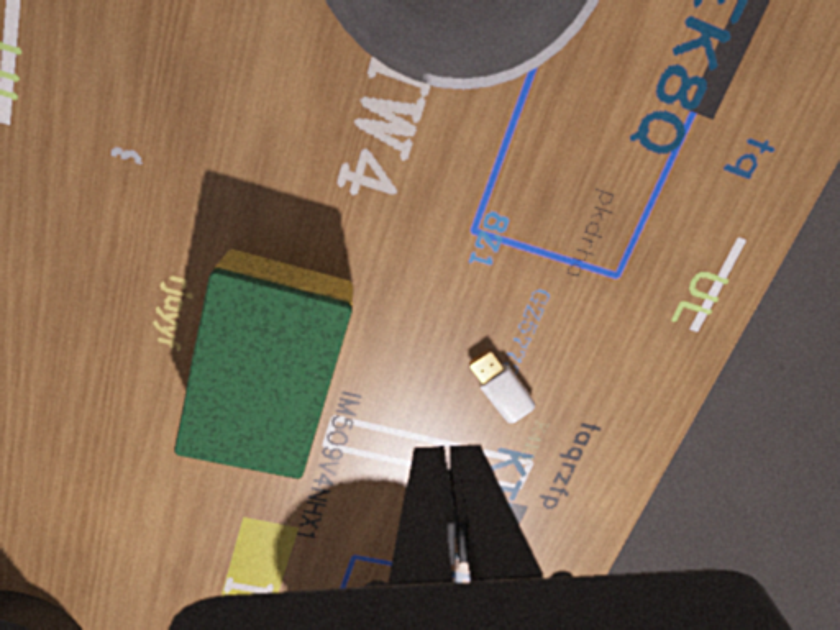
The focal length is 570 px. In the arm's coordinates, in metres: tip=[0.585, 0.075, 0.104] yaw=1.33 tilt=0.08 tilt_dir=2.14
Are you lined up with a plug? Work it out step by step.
Plug: at (502, 386)
Spot straight below the gripper: (412, 311)
Error right in the image ≈ 0.041 m
Error up in the image ≈ -0.038 m
Image right, in the arm's axes = (cos(yaw), sin(yaw)) = (cos(1.33), sin(1.33)) = (0.238, 0.971)
Image up, in the arm's axes = (-sin(yaw), cos(yaw)) = (-0.971, 0.238)
Move = error right × image right + error up × image up = 0.041 × (0.238, 0.971) + (-0.038) × (-0.971, 0.238) = (0.047, 0.031) m
Goal = tip + move = (0.585, 0.075) + (0.047, 0.031) = (0.632, 0.106) m
Length of the move = √(0.047² + 0.031²) = 0.056 m
Lined up (within 0.02 m)? 0.056 ≥ 0.02, so no
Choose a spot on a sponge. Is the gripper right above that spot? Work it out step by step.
Sponge: at (263, 365)
Spot straight below the gripper: (412, 311)
Error right in the image ≈ -0.063 m
Error up in the image ≈ -0.006 m
Image right, in the arm's axes = (cos(yaw), sin(yaw)) = (cos(1.33), sin(1.33)) = (0.238, 0.971)
Image up, in the arm's axes = (-sin(yaw), cos(yaw)) = (-0.971, 0.238)
Move = error right × image right + error up × image up = -0.063 × (0.238, 0.971) + (-0.006) × (-0.971, 0.238) = (-0.009, -0.063) m
Goal = tip + move = (0.585, 0.075) + (-0.009, -0.063) = (0.576, 0.012) m
Length of the move = √((-0.009)² + (-0.063)²) = 0.064 m
Lined up (within 0.02 m)? 0.064 ≥ 0.02, so no
